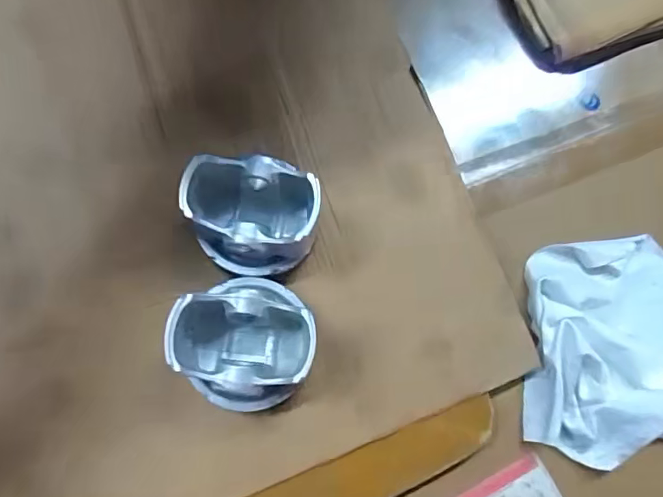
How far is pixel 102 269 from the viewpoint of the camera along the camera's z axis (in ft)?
1.097

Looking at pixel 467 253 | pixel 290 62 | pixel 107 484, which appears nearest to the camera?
pixel 107 484

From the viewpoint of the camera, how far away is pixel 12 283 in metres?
0.327

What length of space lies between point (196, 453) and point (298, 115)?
24.2 centimetres

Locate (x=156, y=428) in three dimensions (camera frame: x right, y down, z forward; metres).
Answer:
(-0.110, 0.113, 0.317)

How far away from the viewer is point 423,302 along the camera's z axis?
1.141ft

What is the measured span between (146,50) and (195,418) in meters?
0.267

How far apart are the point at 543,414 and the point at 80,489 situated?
0.957ft

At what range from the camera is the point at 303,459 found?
0.313 m

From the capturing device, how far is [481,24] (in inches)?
16.74

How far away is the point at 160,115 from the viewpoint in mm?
366

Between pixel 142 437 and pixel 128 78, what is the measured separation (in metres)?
0.248

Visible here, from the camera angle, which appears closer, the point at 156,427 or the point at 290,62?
the point at 156,427

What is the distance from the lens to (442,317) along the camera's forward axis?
1.132 feet

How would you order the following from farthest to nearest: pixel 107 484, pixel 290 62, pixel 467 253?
pixel 290 62 > pixel 467 253 > pixel 107 484

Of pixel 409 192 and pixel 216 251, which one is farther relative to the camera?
pixel 409 192

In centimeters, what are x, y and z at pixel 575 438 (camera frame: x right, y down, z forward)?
(16.2, 12.6, 33.2)

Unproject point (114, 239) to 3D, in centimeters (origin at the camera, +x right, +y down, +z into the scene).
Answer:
(-14.4, -0.6, 33.8)

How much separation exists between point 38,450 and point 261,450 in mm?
132

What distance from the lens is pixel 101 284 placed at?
1.091 ft

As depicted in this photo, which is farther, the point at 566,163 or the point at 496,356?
the point at 566,163

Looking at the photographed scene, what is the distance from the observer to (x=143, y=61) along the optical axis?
37.6cm

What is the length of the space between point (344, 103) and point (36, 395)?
0.931ft
